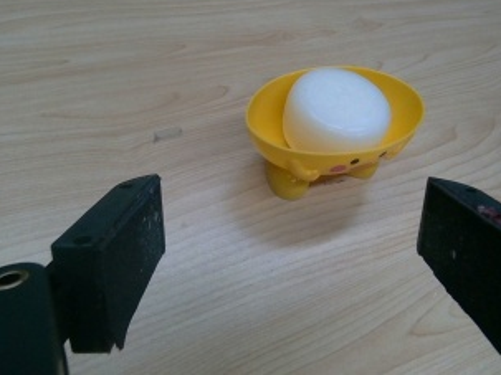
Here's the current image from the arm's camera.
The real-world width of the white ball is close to 6.4 cm.
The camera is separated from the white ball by 21.4 cm.
